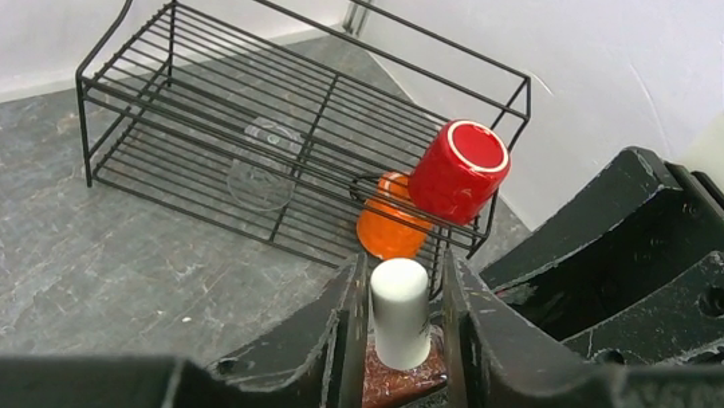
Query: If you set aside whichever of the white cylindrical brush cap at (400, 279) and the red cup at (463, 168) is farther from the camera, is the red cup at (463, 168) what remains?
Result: no
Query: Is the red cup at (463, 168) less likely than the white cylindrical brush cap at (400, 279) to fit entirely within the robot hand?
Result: yes
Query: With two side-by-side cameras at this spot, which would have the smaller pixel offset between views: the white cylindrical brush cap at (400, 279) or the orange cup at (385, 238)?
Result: the orange cup
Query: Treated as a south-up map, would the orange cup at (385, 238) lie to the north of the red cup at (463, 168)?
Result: yes
